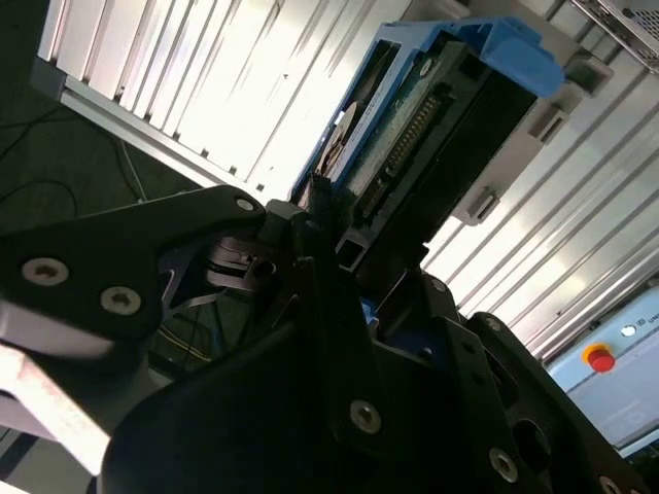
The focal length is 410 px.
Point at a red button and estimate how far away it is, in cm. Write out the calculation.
Pixel: (600, 359)
Edges: (592, 351), (610, 369)
Apparent size = √((610 - 592)² + (369 - 351)²) = 25 px
Physical size ≈ 3.2 cm
Depth = focal length · physical size / apparent size = 410 · 3.2 / 25 = 52.5 cm
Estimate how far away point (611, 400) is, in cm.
58.3
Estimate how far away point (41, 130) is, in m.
1.406
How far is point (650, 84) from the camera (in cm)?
42.8
